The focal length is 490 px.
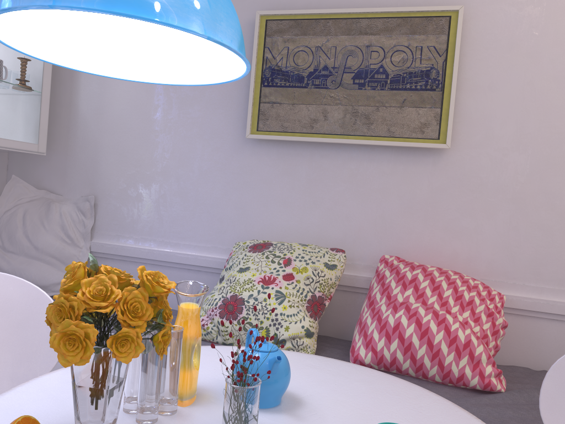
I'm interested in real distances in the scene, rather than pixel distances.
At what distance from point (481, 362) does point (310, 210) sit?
3.41ft

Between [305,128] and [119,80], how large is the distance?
1130 mm

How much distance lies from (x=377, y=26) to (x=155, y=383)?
6.15ft

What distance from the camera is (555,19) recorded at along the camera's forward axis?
211cm

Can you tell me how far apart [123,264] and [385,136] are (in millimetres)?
1577

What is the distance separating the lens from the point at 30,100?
2572 millimetres

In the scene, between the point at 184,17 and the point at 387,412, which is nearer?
the point at 184,17

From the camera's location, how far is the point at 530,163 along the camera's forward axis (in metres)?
2.14

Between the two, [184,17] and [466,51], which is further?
[466,51]

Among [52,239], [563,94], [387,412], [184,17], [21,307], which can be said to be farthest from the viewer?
[52,239]

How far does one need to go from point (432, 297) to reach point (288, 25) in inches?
56.7

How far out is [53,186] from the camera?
2.85 meters

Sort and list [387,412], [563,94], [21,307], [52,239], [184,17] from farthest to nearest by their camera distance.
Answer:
[52,239] > [563,94] > [21,307] > [387,412] > [184,17]

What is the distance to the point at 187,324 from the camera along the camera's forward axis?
112cm

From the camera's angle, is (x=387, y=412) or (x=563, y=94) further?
(x=563, y=94)

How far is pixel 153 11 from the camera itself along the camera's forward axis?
0.88m

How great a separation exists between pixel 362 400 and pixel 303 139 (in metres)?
1.40

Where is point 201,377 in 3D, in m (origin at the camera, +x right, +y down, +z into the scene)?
(-0.21, 0.43, 1.29)

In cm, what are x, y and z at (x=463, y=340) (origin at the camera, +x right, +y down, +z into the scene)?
(65, 46, 177)

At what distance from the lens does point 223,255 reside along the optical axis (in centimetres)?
254

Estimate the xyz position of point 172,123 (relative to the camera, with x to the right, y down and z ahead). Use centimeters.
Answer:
(-59, -47, 263)

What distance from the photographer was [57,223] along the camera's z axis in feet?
8.91

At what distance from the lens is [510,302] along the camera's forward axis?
7.03ft
